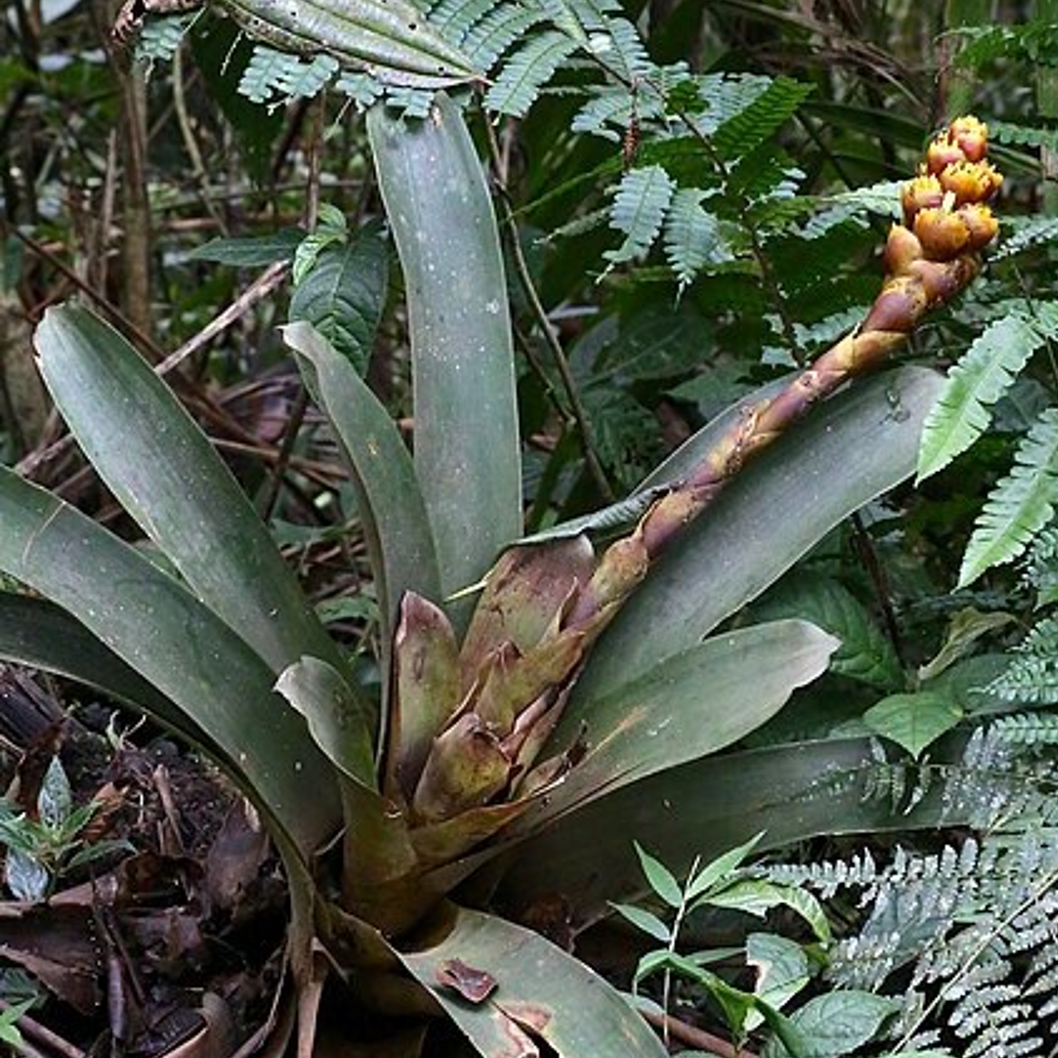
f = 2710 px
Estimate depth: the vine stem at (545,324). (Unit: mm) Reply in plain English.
Looking through the camera, the vine stem at (545,324) is about 1978 millimeters away.
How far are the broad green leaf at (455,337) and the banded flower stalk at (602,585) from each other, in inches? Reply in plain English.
Measured in 3D, the distance from the broad green leaf at (455,337) to the banded flower stalk at (602,585) is 8.3 inches.
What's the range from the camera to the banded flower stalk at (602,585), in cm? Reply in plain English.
Relative to the camera, the banded flower stalk at (602,585) sits at a depth of 163.2 centimeters.
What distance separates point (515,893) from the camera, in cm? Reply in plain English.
Seen from the camera, point (515,893) lies at a depth of 169.8 centimeters.
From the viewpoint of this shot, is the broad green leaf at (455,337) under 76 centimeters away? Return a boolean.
false
